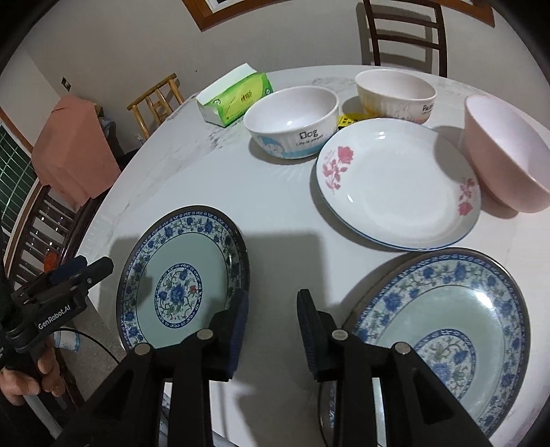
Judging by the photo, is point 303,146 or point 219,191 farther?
point 219,191

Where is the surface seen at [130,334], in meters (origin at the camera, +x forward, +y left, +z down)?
(0.190, 0.167, 0.115)

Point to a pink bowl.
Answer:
(505, 155)

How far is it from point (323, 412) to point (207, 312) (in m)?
0.13

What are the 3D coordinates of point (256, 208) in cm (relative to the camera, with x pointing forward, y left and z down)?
(22.9, 1.6, -3.2)

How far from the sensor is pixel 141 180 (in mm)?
386

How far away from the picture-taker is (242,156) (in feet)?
0.94

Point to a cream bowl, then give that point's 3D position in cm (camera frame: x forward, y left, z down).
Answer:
[395, 93], at (22.1, -18.7, -21.7)

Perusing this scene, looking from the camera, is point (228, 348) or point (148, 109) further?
point (148, 109)

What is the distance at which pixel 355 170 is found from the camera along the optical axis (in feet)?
0.68

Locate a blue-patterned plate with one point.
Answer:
(182, 248)

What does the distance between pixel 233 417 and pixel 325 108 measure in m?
0.34

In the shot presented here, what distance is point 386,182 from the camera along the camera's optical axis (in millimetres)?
190

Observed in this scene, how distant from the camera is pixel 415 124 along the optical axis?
0.17 m

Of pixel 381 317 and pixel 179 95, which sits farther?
pixel 179 95

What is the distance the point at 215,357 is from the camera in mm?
70

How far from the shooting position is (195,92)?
1103 millimetres

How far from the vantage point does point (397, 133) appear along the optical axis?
0.629ft

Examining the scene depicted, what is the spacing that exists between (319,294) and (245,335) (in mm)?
71

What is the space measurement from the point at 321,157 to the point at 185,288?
0.19m
